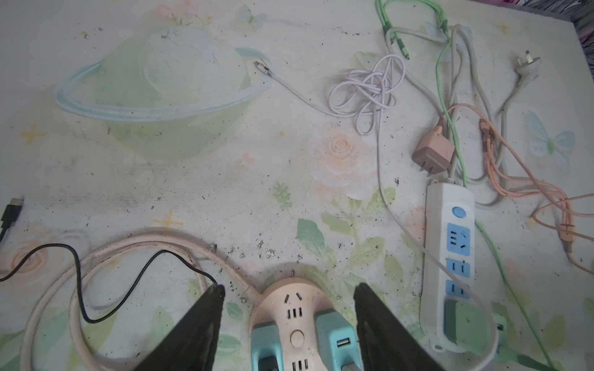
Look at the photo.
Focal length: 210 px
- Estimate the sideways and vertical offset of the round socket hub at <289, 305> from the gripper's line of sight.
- Right: 0.2 centimeters, down: 12.4 centimeters.
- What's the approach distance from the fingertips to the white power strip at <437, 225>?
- 16.0 centimeters.
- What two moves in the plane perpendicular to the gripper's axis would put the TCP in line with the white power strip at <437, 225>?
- Right: 20.0 centimeters, down: 9.0 centimeters.
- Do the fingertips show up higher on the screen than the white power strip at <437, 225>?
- No.
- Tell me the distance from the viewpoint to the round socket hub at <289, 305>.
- 22.2 centimeters.
